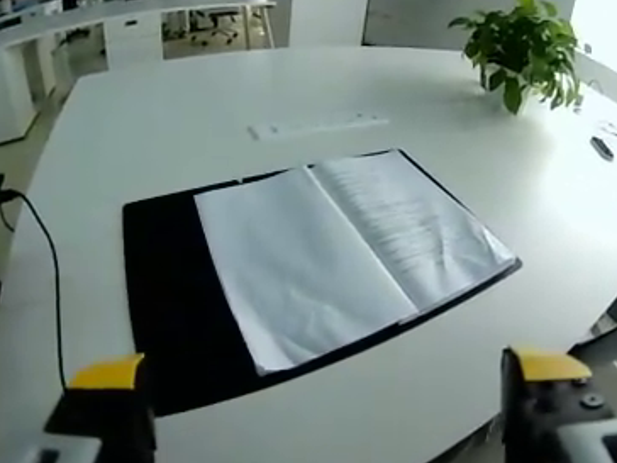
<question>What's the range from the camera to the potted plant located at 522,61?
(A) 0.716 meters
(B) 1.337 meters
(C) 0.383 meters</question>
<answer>(A)</answer>
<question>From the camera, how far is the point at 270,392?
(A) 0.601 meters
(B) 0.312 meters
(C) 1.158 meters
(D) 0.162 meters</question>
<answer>(B)</answer>
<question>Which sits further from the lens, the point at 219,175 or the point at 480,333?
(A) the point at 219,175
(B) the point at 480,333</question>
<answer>(A)</answer>
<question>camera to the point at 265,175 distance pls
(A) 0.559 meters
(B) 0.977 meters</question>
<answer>(A)</answer>
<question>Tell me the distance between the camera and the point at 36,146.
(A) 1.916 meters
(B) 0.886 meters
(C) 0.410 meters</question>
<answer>(A)</answer>
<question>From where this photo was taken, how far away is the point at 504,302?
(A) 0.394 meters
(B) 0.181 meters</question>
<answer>(A)</answer>
